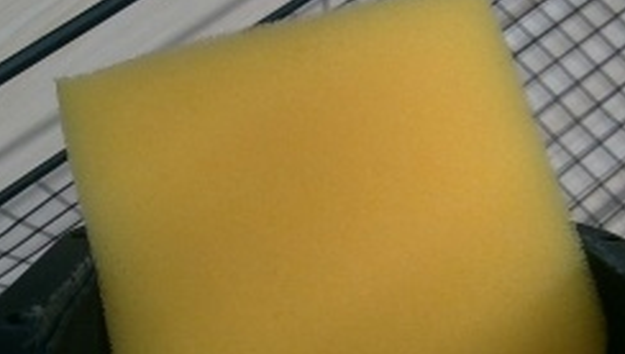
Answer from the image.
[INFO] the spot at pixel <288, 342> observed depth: 7.2 cm
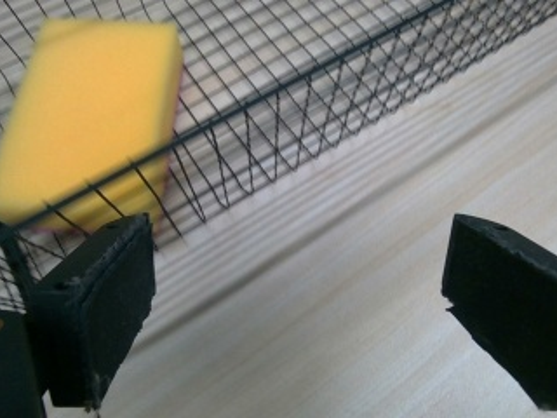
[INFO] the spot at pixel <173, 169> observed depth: 19.9 cm
